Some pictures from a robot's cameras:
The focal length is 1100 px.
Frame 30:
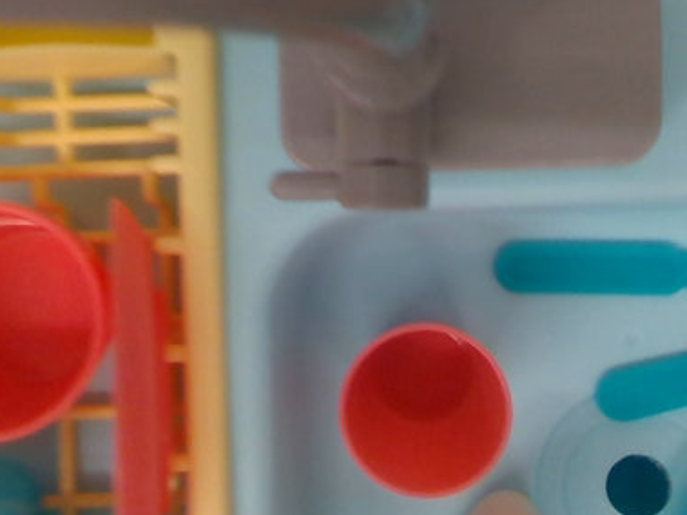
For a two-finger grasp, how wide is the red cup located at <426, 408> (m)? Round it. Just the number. 0.04
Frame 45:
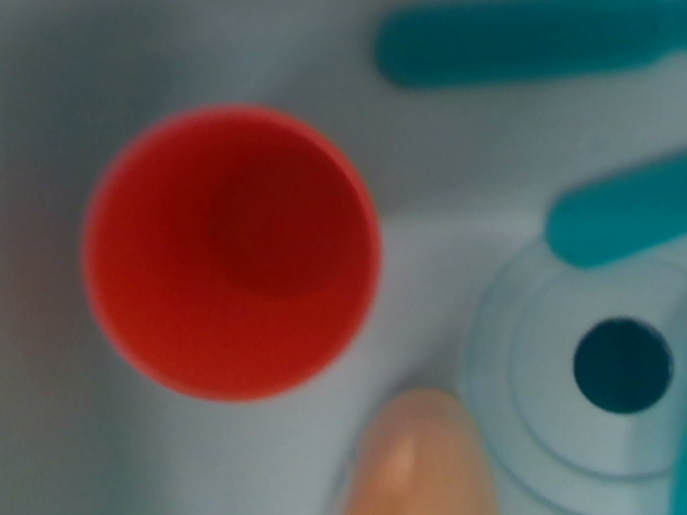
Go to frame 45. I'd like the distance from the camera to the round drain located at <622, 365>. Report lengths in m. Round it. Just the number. 0.21
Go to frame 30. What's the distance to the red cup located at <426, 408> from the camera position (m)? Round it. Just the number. 0.31
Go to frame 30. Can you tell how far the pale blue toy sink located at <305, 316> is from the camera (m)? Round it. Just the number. 0.30
